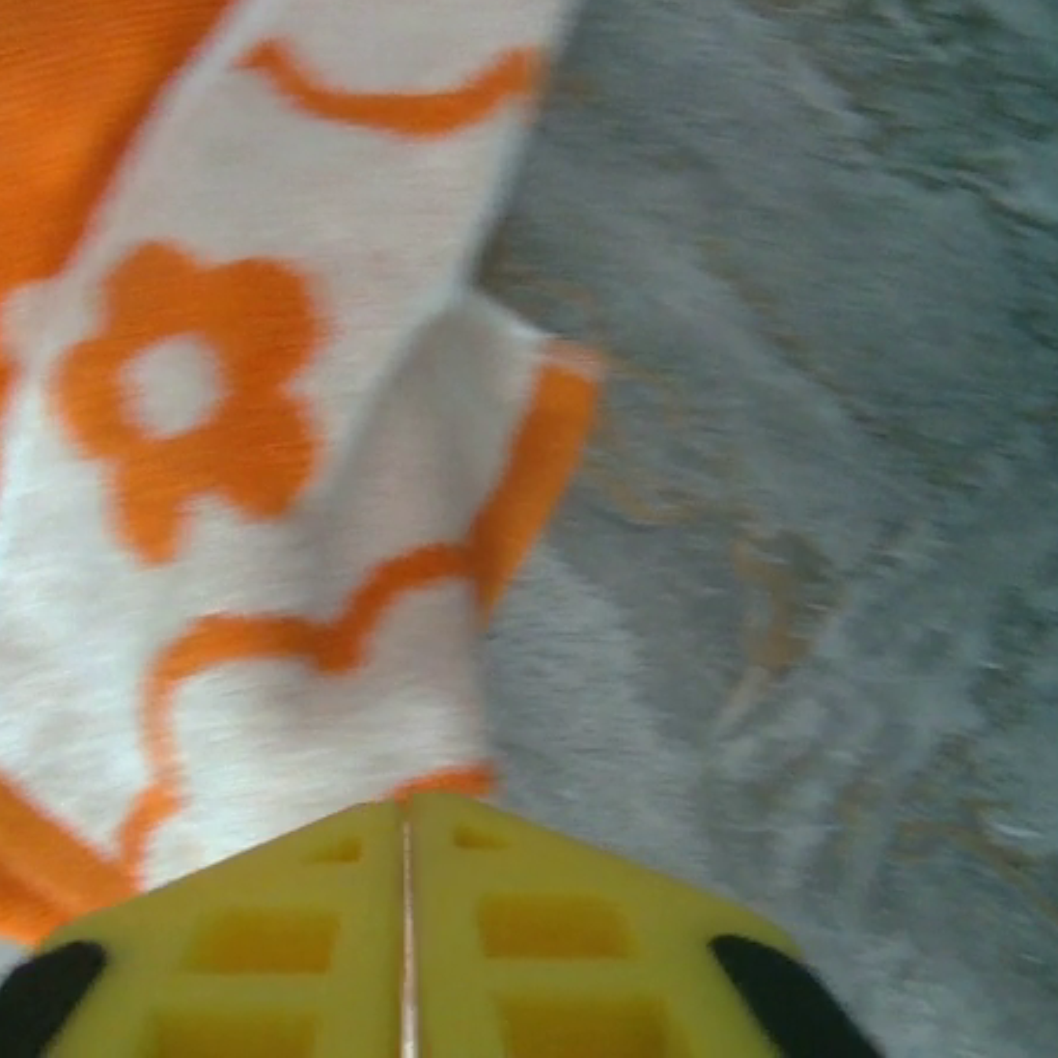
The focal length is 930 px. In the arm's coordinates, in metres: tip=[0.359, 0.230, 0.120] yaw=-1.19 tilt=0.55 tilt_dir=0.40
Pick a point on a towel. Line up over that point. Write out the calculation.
Towel: at (197, 454)
Going straight down, the gripper lands at: (410, 753)
Error right in the image ~ -0.032 m
Error up in the image ~ 0.047 m
Image right, in the arm's axes = (cos(yaw), sin(yaw)) = (cos(-1.19), sin(-1.19)) = (0.372, -0.928)
Image up, in the arm's axes = (-sin(yaw), cos(yaw)) = (0.928, 0.372)
Move = error right * image right + error up * image up = -0.032 * (0.372, -0.928) + 0.047 * (0.928, 0.372) = (0.032, 0.047) m
New position = tip + move = (0.359, 0.230) + (0.032, 0.047) = (0.391, 0.277) m
Distance to move = sqrt(0.032**2 + 0.047**2) = 0.057 m
Lined up before moving (within 0.02 m)? 0.057 >= 0.02, so no
